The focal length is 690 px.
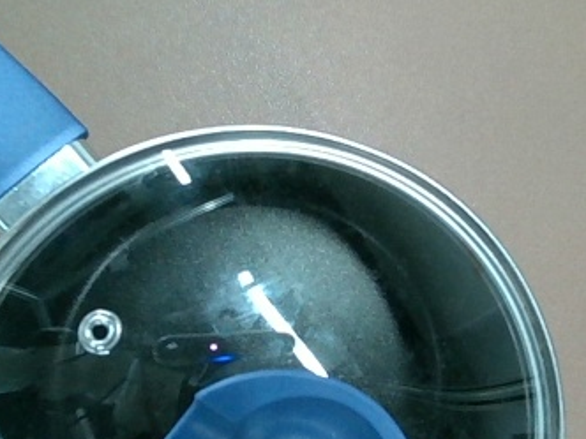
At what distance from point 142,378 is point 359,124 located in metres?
0.128

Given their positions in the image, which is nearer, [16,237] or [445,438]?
[16,237]

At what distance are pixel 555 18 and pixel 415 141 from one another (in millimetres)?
79

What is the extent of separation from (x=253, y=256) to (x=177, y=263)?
23mm

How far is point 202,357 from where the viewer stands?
0.698ft

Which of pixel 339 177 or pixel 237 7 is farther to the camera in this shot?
pixel 237 7

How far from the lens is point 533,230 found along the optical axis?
10.91 inches

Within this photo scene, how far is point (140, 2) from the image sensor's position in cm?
26.3

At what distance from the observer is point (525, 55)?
0.920 feet

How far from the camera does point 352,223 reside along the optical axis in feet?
0.691

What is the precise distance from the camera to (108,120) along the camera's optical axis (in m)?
0.260

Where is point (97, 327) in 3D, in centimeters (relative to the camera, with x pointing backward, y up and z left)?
(-20.7, -3.3, 5.9)

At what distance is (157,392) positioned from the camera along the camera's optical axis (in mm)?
211

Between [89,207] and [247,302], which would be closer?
[89,207]

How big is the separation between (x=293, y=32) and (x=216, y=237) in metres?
0.099

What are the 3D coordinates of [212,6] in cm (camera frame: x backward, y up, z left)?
(-26.6, 8.0, 3.0)

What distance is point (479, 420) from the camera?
0.207 m
